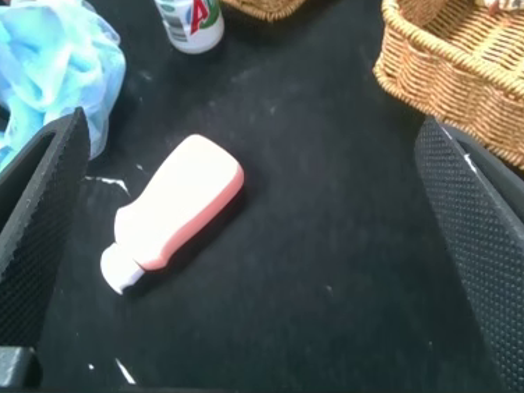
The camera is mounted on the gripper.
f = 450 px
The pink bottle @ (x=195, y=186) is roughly 4.4 cm across.
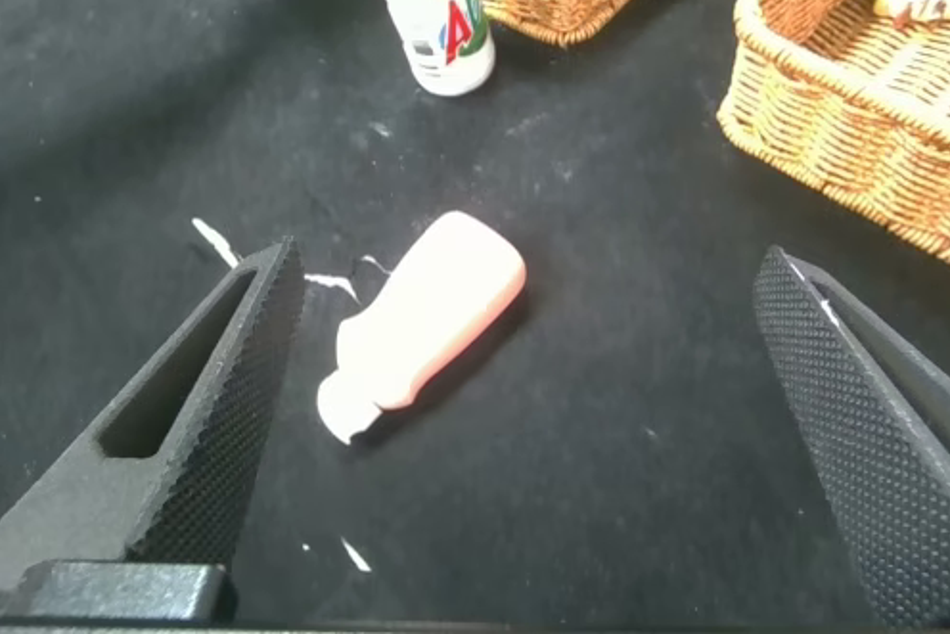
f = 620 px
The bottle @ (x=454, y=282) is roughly 4.5 cm across.
